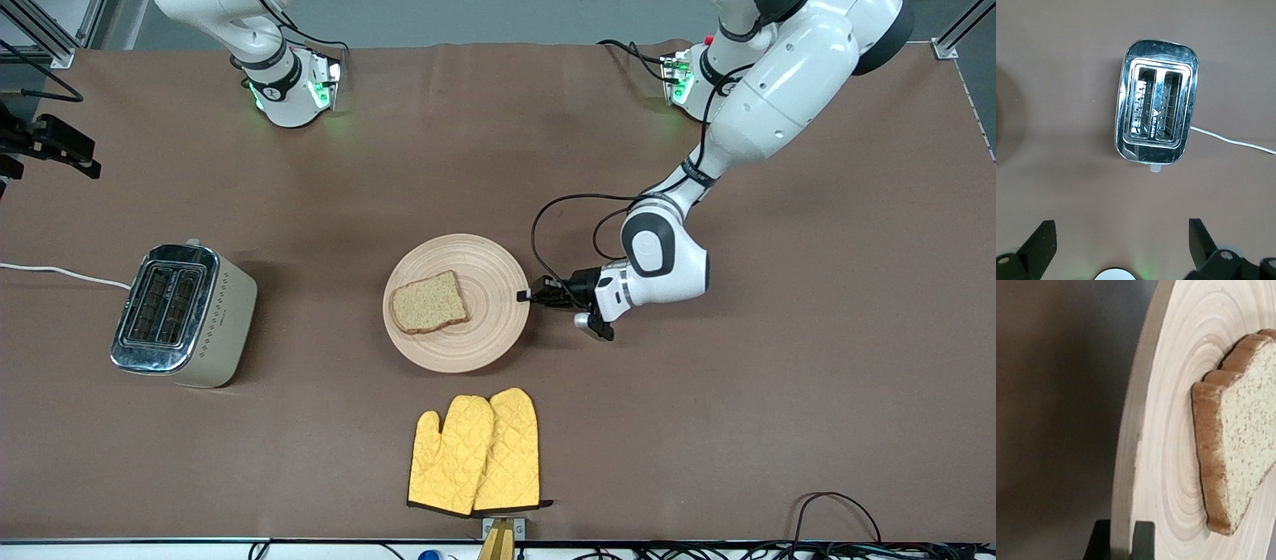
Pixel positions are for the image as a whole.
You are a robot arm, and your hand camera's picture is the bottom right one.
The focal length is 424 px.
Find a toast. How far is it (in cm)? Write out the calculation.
Location: (1250, 424)
Edge pixels: (1241, 338), (1251, 500)
Size in pixels = sqrt((1251 - 1241)^2 + (500 - 338)^2) = 162 px
Real size ≈ 11.2 cm
Distance = focal length * real size / size in pixels = 424 * 11.2 / 162 = 29.3 cm
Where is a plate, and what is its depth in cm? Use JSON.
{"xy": [1179, 420], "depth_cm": 22.8}
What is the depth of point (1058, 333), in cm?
24.4
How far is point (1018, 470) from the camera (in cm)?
22.2
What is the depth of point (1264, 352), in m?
0.276
